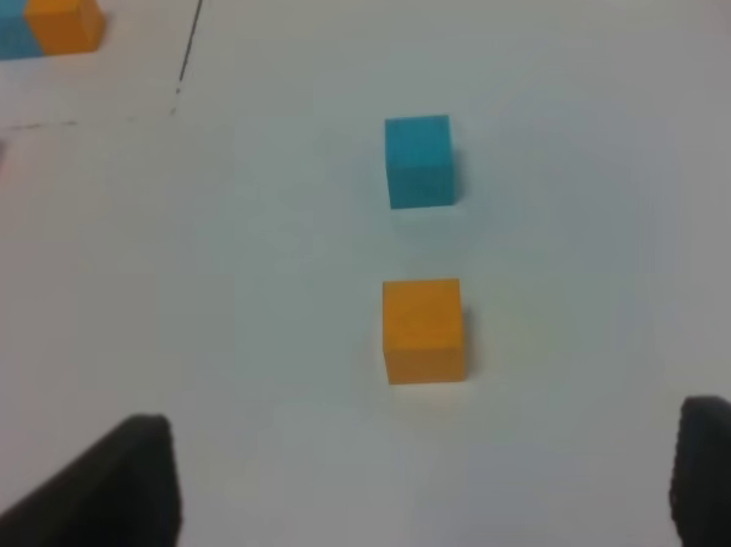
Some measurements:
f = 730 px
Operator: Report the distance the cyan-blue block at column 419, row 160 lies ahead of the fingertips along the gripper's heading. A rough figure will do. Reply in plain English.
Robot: 32cm from the fingertips.
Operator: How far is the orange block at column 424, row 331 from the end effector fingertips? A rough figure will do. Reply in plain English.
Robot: 24cm, roughly.
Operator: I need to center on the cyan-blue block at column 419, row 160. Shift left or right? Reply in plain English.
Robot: For the cyan-blue block at column 419, row 160, it's right.
